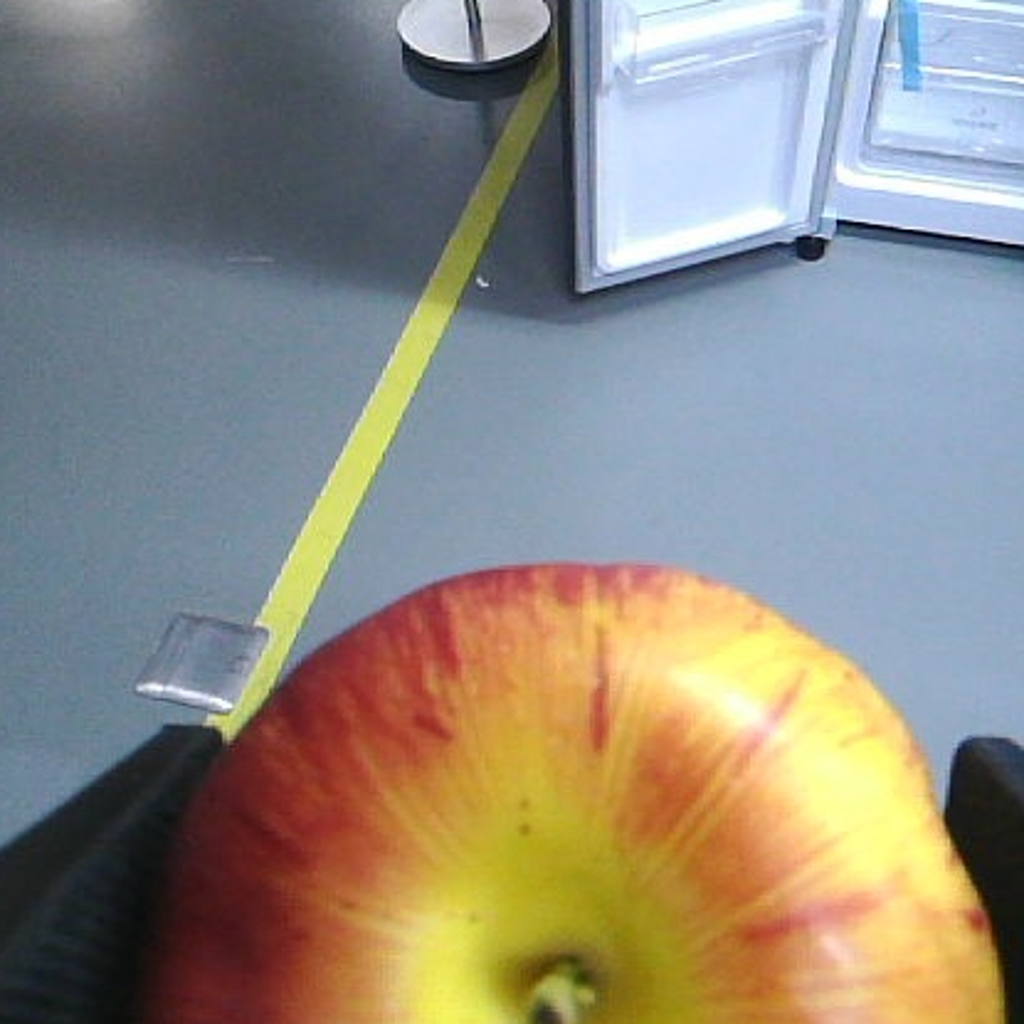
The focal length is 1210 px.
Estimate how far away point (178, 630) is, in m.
1.440
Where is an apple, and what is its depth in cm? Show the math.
Location: (573, 862)
Edges: (171, 856), (956, 856)
Apparent size = 956 − 171 = 785 px
Actual size ≈ 6.4 cm
Distance from the camera = focal length × actual size ÷ apparent size = 1210 × 6.4 ÷ 785 = 9.9 cm
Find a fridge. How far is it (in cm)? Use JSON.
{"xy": [758, 104], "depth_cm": 158.1}
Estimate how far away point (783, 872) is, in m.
0.094
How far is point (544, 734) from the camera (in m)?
0.097
